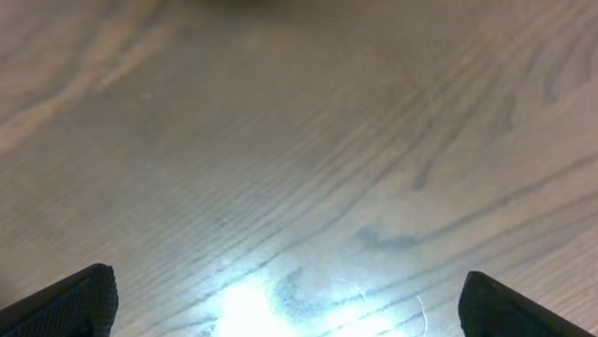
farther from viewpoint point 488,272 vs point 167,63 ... point 488,272
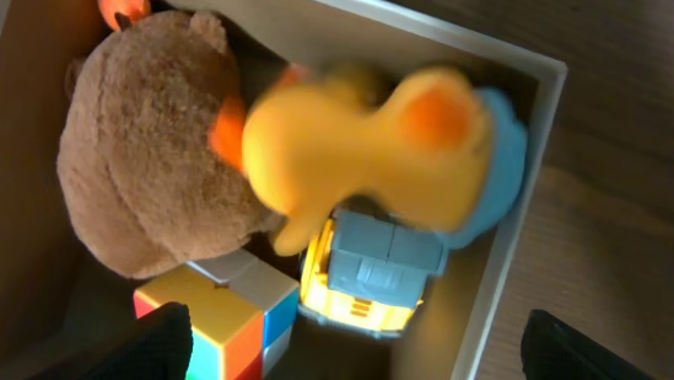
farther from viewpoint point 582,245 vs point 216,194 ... point 582,245
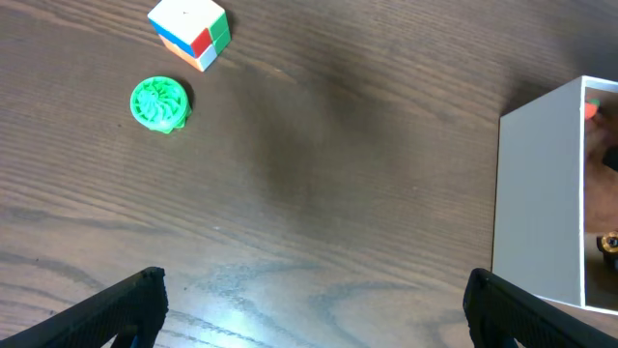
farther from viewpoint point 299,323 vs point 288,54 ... point 288,54
